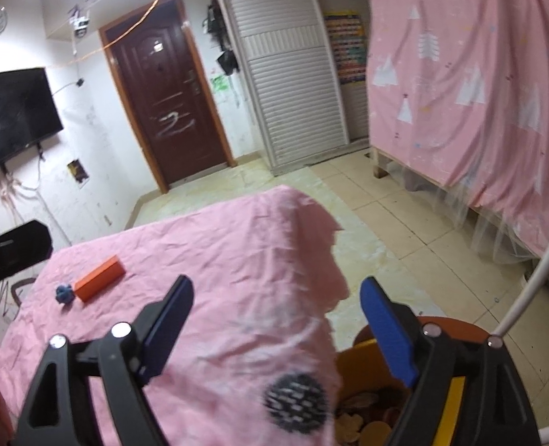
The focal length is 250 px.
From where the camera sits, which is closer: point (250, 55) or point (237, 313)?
point (237, 313)

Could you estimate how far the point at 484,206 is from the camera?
79.2 centimetres

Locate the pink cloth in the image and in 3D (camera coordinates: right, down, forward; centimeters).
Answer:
(232, 254), at (-4.6, 3.4, 26.6)

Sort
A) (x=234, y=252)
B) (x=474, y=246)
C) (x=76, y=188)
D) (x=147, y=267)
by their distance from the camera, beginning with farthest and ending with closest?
(x=76, y=188) > (x=474, y=246) > (x=147, y=267) > (x=234, y=252)

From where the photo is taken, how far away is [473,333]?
36.3 centimetres

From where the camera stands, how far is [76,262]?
36.4 centimetres

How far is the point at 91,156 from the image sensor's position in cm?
166.8

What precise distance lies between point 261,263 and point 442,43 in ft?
4.33

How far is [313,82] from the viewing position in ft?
5.79

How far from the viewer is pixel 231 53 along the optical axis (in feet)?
5.05

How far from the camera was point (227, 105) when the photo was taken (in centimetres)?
225.6

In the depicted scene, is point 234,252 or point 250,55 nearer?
point 234,252

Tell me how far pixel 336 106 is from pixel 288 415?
7.165ft

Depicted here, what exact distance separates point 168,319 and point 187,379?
112mm

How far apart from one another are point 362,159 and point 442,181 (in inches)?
40.29

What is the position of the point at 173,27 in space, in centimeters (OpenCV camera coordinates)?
(-99.9, -189.9, 170.4)

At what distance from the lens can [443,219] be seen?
119.7 cm

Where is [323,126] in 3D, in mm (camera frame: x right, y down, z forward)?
(419, -833, 1996)
